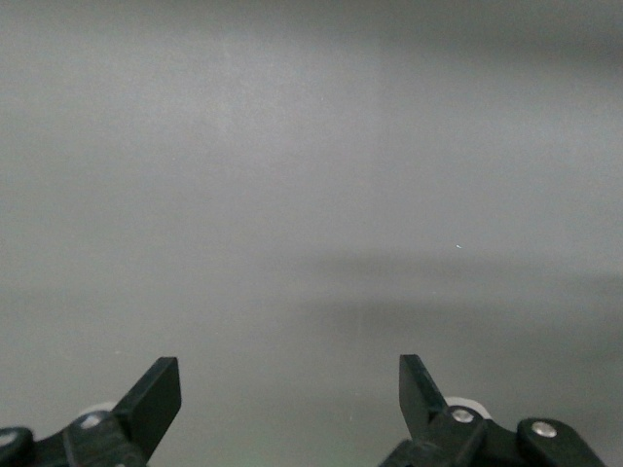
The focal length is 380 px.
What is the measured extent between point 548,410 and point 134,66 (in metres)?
0.822

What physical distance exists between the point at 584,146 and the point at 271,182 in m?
0.451

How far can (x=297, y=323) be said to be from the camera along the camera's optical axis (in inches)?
23.01

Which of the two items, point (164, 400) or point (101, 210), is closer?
point (164, 400)

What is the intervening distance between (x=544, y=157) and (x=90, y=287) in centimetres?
70.2

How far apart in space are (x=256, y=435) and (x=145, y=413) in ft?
1.875

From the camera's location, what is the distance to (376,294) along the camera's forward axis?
0.575 metres

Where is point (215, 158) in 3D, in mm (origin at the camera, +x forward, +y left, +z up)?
(538, 141, 114)

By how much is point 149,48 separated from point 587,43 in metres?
0.595

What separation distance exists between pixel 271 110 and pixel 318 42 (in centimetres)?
11.1

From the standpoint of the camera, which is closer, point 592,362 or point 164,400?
point 164,400

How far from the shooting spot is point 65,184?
0.545m

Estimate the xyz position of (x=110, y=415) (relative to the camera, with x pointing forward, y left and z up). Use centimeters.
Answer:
(10.6, 5.8, -5.1)

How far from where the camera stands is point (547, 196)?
54.7 centimetres

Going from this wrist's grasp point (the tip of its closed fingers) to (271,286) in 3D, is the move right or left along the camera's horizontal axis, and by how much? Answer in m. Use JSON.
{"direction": "left", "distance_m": 0.056}

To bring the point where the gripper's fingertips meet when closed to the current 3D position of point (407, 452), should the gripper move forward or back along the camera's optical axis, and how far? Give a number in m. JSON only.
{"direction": "back", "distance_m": 0.080}

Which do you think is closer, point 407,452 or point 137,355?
point 407,452

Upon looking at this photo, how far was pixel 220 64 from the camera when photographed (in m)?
0.515

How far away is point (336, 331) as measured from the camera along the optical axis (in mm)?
587

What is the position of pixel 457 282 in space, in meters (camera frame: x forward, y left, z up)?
(0.572, -0.216, -0.068)

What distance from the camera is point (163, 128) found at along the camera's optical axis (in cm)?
53.1

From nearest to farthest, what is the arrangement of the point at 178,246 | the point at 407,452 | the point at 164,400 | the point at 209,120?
the point at 407,452
the point at 164,400
the point at 209,120
the point at 178,246

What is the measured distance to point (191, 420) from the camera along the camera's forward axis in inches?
24.33

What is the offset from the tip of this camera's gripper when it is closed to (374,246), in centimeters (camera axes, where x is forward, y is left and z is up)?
(39.7, -9.9, 4.9)

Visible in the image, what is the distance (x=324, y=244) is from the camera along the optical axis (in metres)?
0.561

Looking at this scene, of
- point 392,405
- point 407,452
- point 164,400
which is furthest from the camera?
point 392,405

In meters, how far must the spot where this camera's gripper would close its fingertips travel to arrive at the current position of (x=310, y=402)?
0.491
